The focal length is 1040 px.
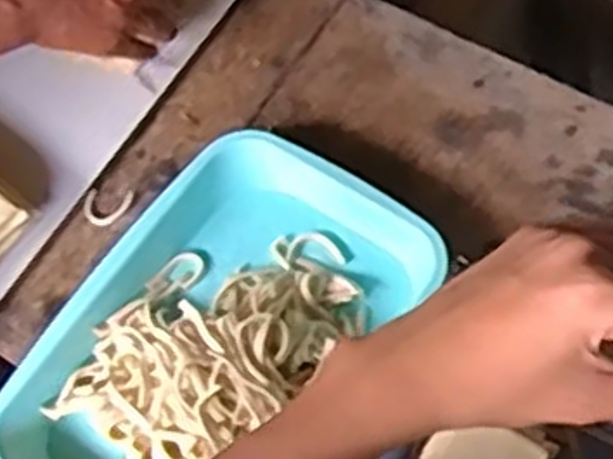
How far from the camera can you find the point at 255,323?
2.322 feet

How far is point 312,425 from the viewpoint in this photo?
1.367 ft

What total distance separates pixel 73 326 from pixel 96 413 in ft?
0.209

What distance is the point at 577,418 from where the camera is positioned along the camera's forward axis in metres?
0.395

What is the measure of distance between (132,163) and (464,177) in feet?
0.857

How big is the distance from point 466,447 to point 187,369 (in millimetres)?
193

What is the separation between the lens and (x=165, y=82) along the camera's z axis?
2.866 ft

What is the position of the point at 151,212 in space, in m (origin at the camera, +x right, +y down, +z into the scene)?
(-0.110, -0.011, 0.785)

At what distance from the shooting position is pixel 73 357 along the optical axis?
2.498 ft

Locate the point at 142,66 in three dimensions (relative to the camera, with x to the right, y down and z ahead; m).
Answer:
(-0.126, -0.127, 0.866)

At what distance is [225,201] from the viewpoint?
803 millimetres

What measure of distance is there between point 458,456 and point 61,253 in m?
0.366

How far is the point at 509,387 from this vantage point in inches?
15.47

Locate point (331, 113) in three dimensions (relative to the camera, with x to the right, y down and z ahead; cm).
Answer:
(2.2, -9.1, 84.2)

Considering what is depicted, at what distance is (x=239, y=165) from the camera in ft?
2.610

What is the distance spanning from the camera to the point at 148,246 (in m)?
0.786

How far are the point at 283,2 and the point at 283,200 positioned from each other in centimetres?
19.7
